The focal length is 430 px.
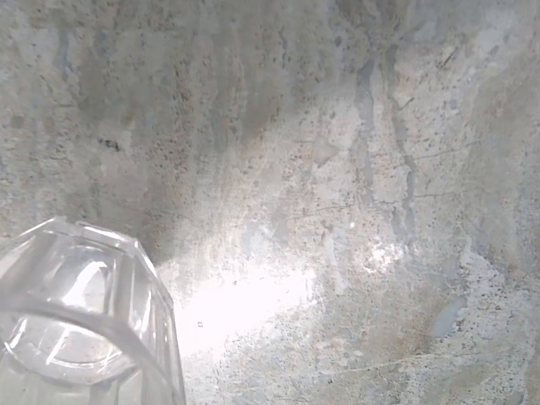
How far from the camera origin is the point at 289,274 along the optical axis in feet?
0.597

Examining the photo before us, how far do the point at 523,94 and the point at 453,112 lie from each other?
0.023 m

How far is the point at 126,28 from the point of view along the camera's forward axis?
0.153m

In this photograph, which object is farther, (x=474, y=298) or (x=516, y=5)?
(x=474, y=298)

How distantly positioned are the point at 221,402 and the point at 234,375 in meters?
0.016

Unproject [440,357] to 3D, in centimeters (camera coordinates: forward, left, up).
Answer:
(19.6, -7.0, -6.2)

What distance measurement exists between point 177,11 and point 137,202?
6.9cm

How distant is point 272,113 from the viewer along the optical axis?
0.541ft

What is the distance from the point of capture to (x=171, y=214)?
173mm

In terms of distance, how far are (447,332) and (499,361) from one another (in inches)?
1.00

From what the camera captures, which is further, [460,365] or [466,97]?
[460,365]

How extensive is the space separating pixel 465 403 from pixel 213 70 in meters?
0.171

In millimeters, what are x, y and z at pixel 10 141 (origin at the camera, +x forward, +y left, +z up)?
(160, 106, 24)

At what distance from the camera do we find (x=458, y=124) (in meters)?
0.171

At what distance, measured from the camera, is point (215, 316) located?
186 millimetres

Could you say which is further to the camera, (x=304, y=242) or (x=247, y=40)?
(x=304, y=242)

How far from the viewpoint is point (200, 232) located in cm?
17.5

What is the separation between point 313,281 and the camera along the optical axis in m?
0.184

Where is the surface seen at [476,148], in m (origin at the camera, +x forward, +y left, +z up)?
(0.173, -0.072, 0.018)

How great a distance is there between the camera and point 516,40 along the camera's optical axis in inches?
6.46

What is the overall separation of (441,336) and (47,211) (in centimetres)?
17.3
